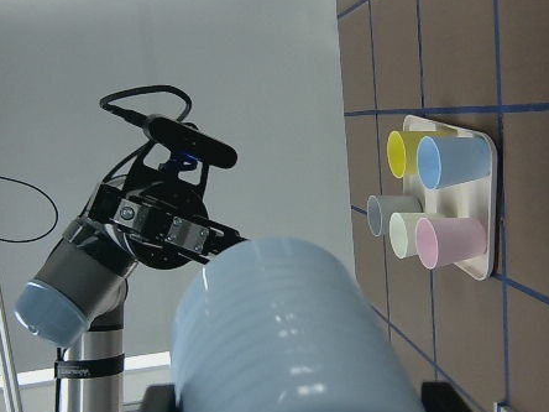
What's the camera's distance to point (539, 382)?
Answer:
0.765 metres
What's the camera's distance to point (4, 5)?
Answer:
1.490 metres
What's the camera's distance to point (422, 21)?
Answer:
0.979 metres
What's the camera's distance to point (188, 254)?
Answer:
0.480 metres
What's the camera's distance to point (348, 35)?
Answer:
1.378 metres
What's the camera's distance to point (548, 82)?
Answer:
0.673 metres
